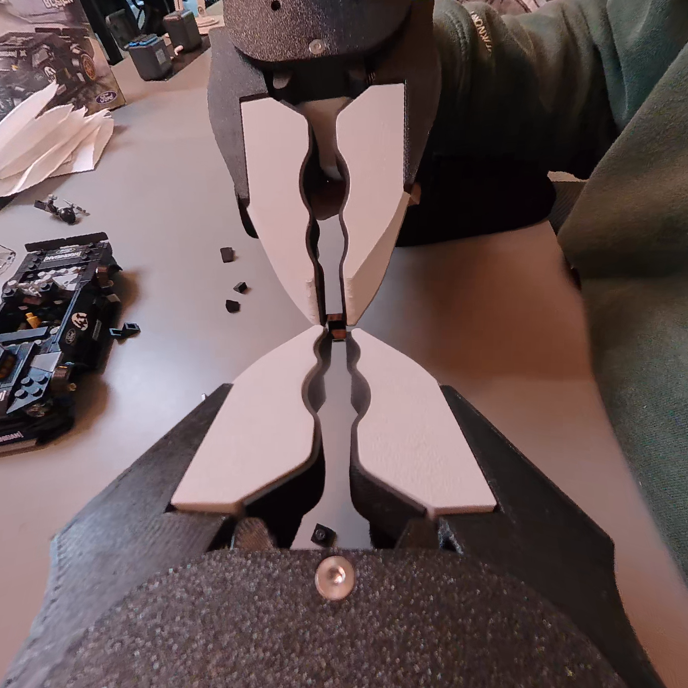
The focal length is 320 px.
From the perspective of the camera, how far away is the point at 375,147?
128 mm

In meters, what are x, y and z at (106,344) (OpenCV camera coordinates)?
(-0.173, 0.001, 0.235)

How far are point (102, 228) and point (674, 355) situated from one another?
1.473 ft

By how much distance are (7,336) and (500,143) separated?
386 millimetres

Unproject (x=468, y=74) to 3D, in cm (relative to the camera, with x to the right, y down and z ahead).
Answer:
(8.4, -18.1, 22.6)

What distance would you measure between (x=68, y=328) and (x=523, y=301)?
1.016 ft

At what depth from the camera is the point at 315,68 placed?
13.1 centimetres

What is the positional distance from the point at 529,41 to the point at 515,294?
0.568ft

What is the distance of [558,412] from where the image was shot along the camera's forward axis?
0.182 m

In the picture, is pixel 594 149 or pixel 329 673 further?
pixel 594 149

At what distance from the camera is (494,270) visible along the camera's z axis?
253mm

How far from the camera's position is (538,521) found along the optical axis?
6.0 centimetres

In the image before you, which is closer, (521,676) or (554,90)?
(521,676)

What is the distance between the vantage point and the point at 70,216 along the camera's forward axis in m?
0.332

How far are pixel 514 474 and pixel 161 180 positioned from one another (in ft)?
1.484

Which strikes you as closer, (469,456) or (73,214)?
(469,456)

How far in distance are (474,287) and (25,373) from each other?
296 millimetres

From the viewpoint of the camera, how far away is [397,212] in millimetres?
128

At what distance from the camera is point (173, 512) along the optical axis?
0.197 feet

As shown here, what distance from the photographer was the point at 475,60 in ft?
0.735

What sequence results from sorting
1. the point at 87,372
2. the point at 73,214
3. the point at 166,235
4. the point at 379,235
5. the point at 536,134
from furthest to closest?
the point at 73,214 → the point at 166,235 → the point at 536,134 → the point at 87,372 → the point at 379,235

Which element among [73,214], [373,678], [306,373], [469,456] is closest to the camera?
[373,678]

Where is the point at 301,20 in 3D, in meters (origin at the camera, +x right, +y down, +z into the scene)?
(-0.016, -0.122, 0.127)
